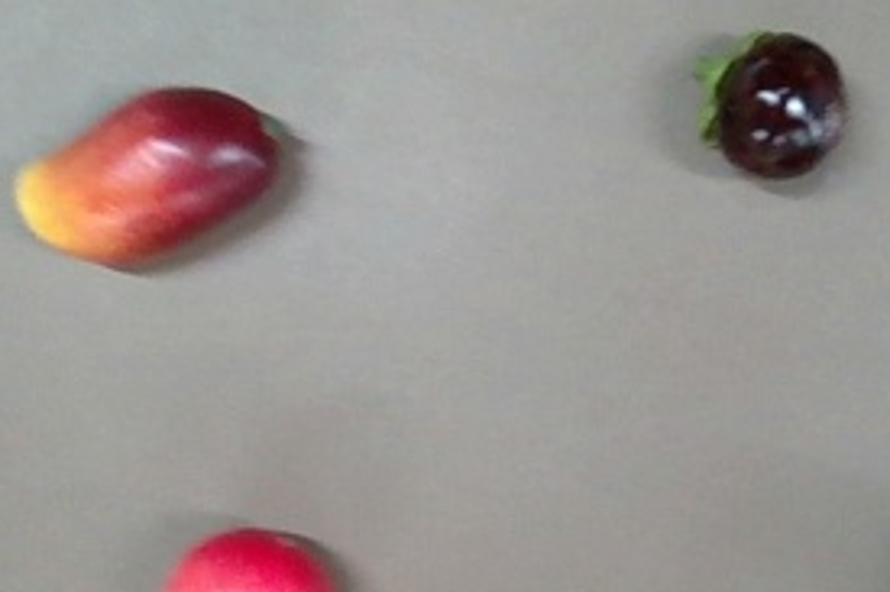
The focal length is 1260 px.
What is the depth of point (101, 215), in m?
0.559
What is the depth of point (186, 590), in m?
0.562
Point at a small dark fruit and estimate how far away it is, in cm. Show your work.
Position in the image: (771, 95)
Edge pixels: (770, 33), (778, 178)
Apparent size = sqrt((778 - 770)^2 + (178 - 33)^2) = 145 px
True size: about 6.1 cm
Depth = focal length * true size / apparent size = 1260 * 6.1 / 145 = 53.0 cm
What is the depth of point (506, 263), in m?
0.597
